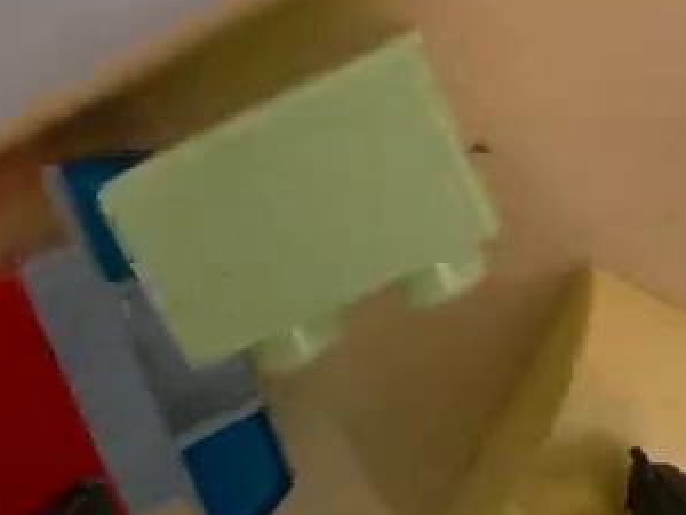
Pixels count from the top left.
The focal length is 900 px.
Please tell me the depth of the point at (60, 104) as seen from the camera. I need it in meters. It's about 0.106 m away.
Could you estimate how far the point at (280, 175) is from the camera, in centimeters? 8.1 cm.
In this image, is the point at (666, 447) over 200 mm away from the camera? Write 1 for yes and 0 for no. 0
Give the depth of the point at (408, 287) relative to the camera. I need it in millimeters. About 86 mm.
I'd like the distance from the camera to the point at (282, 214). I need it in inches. 3.2 in, roughly.
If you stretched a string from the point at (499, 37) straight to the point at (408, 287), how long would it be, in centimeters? Just about 3.7 cm.
